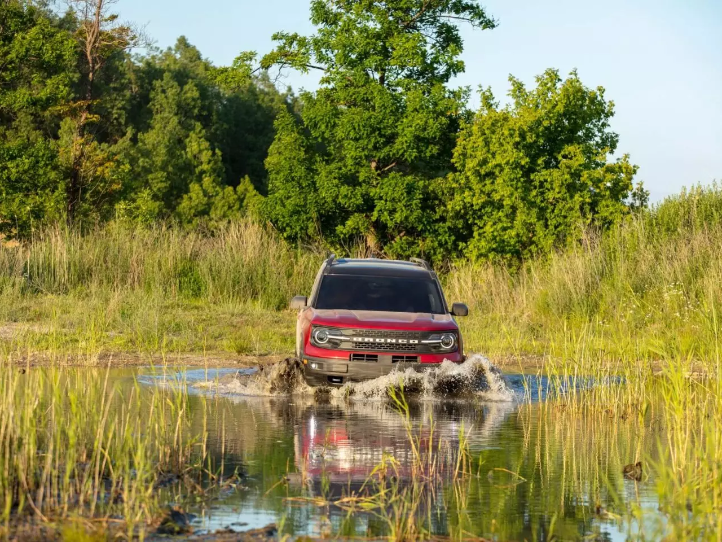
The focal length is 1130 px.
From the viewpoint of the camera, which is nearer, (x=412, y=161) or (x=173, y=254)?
(x=173, y=254)

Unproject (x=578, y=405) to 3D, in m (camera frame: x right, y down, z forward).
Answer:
(2.68, 1.66, 13.92)

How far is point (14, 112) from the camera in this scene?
62.8 metres

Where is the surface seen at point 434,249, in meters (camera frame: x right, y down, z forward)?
(2.62, -0.76, 40.53)

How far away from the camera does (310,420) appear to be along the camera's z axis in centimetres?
1244

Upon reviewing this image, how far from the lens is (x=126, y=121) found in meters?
73.5

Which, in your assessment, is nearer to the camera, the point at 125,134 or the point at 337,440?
the point at 337,440

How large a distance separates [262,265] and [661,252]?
10.3m

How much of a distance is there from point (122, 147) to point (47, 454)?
5751 centimetres

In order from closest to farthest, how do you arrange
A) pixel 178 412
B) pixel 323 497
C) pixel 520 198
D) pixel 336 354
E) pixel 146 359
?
pixel 323 497 < pixel 178 412 < pixel 336 354 < pixel 146 359 < pixel 520 198

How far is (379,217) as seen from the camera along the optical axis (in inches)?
1608

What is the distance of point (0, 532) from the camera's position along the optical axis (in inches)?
244

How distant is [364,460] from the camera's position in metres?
9.61

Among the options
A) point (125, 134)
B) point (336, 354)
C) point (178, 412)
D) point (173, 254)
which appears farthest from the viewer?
point (125, 134)

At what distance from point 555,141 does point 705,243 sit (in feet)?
49.3

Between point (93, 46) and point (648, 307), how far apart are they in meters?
37.8

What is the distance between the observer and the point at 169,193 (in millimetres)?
67979

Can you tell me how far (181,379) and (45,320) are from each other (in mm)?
7566

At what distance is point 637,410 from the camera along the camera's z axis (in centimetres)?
1361

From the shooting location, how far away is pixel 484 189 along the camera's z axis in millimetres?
37852

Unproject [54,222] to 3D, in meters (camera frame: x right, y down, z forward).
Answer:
(-11.04, -1.74, 41.00)

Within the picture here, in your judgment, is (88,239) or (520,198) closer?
(88,239)

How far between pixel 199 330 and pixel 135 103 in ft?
178
